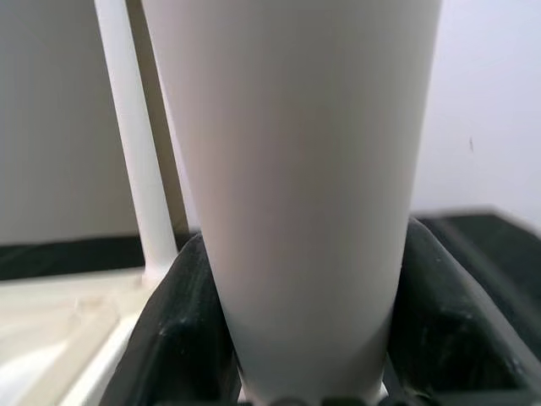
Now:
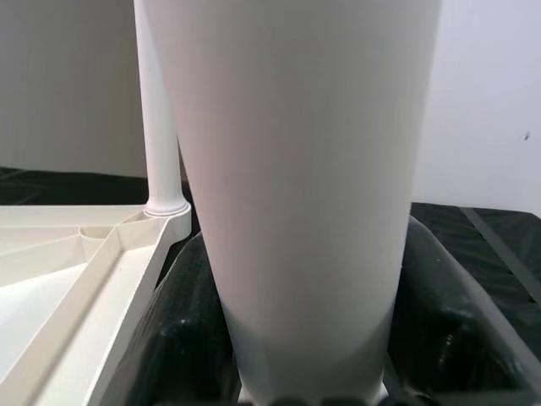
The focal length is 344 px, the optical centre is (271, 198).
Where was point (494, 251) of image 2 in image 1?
[444, 237]
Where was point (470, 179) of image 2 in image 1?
[417, 181]
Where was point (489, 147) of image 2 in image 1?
[425, 150]
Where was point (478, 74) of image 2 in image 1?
hidden
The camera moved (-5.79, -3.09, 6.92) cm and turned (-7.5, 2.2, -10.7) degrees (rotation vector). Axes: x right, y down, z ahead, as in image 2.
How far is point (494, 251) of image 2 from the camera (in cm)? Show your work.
Same point in image 1: (444, 237)
Lens distortion: small
Corrected for the turn = (444, 237) rotated by (7.5, -2.2, 10.7) degrees = (420, 221)
Disparity in x = 420 − 494 = -74 px
Pixels from centre = 420 − 271 = 149 px
Depth = (focal length × move right − pixels from centre × move ahead) ÷ disparity = (344 × (-5.79) − 149 × 6.92) ÷ (-74) = (-1991.76 − 1031.08) ÷ (-74) = -3022.84 ÷ (-74) = 40.8 cm
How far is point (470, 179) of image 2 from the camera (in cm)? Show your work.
Same point in image 1: (417, 181)
Lens distortion: small
Corrected for the turn = (417, 181) rotated by (7.5, -2.2, 10.7) degrees = (408, 162)
Disparity in x = 408 − 470 = -62 px
Pixels from centre = 408 − 271 = 137 px
Depth = (focal length × move right − pixels from centre × move ahead) ÷ disparity = (344 × (-5.79) − 137 × 6.92) ÷ (-62) = (-1991.76 − 948.04) ÷ (-62) = -2939.8 ÷ (-62) = 47.4 cm
